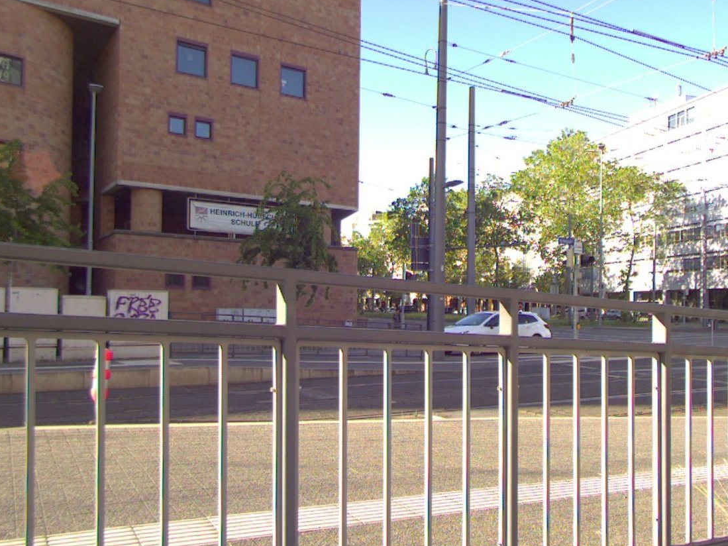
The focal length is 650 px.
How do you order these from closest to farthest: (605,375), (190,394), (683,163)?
(190,394) → (605,375) → (683,163)

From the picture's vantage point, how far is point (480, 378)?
39.0 feet

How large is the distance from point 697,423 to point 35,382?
915cm

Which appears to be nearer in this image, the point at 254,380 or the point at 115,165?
the point at 254,380

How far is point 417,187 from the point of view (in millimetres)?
71666

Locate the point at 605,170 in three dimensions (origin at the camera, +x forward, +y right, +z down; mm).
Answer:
(63826, 23812, -9620)

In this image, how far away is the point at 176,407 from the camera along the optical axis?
8.38 meters

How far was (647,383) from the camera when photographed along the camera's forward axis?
11.6 metres

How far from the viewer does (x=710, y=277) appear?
69.6 meters

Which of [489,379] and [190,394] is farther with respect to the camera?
[489,379]

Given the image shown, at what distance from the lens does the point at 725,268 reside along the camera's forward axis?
67611 mm

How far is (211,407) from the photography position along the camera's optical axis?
843cm

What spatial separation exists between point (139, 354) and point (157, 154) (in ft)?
58.8

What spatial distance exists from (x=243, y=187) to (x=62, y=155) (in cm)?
779

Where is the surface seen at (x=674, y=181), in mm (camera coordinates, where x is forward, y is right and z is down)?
(60732, 29156, -8214)

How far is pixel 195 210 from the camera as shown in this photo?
30.3 metres

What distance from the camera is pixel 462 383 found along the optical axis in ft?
37.4

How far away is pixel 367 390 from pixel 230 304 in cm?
2104

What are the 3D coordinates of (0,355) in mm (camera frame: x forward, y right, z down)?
(12446, -6843, 1505)

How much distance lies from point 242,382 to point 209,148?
21.2 m

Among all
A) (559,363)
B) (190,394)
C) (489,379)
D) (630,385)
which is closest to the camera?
(190,394)

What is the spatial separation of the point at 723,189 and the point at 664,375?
65.1 meters

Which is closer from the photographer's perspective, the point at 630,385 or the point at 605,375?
the point at 630,385
